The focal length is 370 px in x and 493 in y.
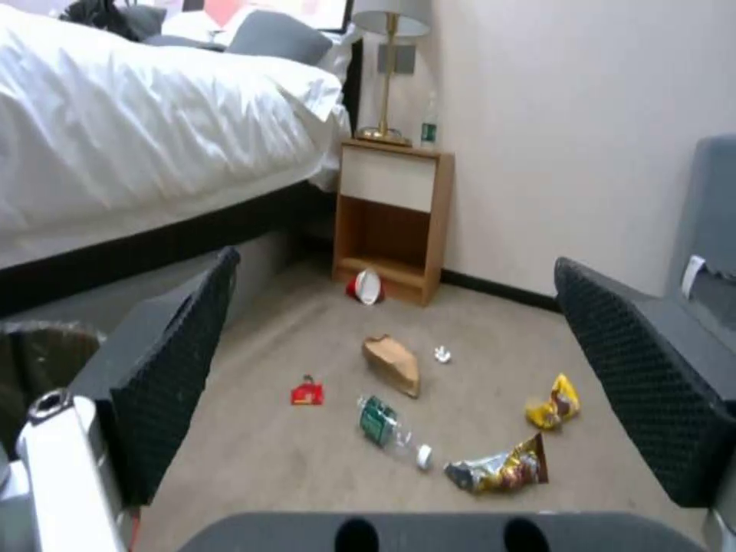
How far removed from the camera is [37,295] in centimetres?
61.2

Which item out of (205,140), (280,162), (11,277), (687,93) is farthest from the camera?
(687,93)

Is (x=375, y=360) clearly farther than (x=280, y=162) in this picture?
No

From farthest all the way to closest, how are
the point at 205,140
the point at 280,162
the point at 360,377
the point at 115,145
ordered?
the point at 280,162, the point at 360,377, the point at 205,140, the point at 115,145

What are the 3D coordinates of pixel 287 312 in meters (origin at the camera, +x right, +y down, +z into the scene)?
(-0.259, 0.088, 1.181)

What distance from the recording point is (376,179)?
1.293 meters

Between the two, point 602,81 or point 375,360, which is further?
point 602,81

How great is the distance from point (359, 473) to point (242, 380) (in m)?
0.346

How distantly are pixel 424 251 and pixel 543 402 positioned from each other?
697 mm

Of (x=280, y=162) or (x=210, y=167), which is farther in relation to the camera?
(x=280, y=162)

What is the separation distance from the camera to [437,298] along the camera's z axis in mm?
1418

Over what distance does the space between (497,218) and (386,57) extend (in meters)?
0.618

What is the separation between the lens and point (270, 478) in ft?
2.065

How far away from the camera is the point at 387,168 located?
49.88 inches

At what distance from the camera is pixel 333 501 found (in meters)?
0.600

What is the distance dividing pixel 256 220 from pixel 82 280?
18.75 inches

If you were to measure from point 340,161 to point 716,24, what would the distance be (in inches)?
46.76

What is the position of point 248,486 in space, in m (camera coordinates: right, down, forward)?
(-0.200, 0.260, 0.610)

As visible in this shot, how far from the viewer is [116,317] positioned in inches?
29.23

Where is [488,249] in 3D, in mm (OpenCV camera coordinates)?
(474, -76, 1486)

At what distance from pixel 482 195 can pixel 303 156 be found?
0.718 meters

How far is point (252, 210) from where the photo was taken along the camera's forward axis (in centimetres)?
105.4

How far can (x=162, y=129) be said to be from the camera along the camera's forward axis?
72.2cm
